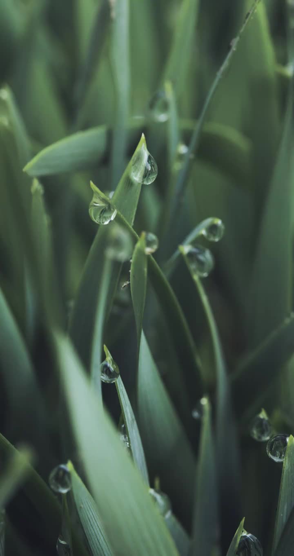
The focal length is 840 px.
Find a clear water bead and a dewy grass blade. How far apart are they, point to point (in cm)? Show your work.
Clear water bead: at (119, 243), depth ≈ 5.8 cm
Dewy grass blade: at (221, 422), depth ≈ 7.8 cm
Gap in the image plane ≈ 1.8 cm
Depth gap = 7.8 - 5.8 = 2.0 cm
Straight-line distance = √(gap in the image plane² + depth gap²) = √(1.8² + 2.0²) = 2.7 cm
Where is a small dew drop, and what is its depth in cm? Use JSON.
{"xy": [109, 369], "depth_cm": 6.5}
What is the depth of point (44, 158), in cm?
7.6
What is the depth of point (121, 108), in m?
0.084
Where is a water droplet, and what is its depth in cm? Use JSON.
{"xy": [101, 208], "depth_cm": 6.5}
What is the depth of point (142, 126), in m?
0.087
